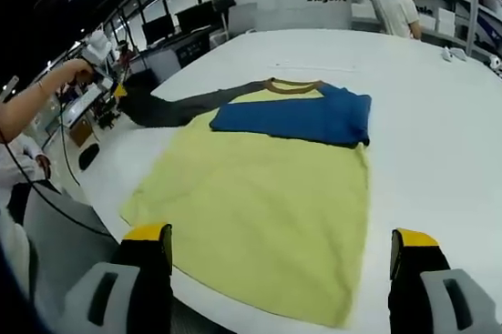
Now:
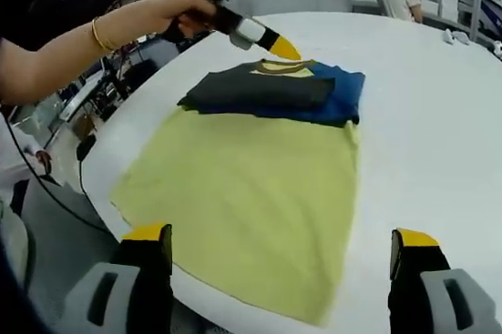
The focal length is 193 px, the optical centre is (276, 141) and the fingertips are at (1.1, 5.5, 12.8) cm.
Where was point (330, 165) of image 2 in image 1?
[344, 183]
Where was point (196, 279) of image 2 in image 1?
[212, 289]
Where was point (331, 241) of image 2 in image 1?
[346, 252]
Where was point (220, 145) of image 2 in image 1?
[235, 164]
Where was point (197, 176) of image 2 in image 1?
[213, 193]
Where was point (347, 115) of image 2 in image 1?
[358, 137]
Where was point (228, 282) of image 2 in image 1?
[246, 293]
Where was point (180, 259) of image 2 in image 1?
[195, 271]
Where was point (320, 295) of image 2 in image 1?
[338, 301]
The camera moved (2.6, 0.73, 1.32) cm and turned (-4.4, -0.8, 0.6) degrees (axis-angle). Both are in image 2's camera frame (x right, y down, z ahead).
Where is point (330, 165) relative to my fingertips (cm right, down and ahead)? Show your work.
Same point in image 1: (344, 183)
Lens distortion: too large to triangulate
Depth ≈ 21.9 cm
Right of the camera ≈ 6.3 cm
Down from the camera ≈ 2.7 cm
Offset = (right, down, depth) − fingertips = (6.3, 2.7, 21.9) − (1.1, 5.5, 12.8) = (5.2, -2.8, 9.1) cm
Would the fingertips close on that exact spot? no
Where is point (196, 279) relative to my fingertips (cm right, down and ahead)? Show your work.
Same point in image 1: (212, 289)
Lens distortion: too large to triangulate
Depth ≈ 14.9 cm
Right of the camera ≈ -8.4 cm
Down from the camera ≈ 14.4 cm
Offset = (right, down, depth) − fingertips = (-8.4, 14.4, 14.9) − (1.1, 5.5, 12.8) = (-9.5, 8.9, 2.1) cm
Would the fingertips close on that exact spot? no
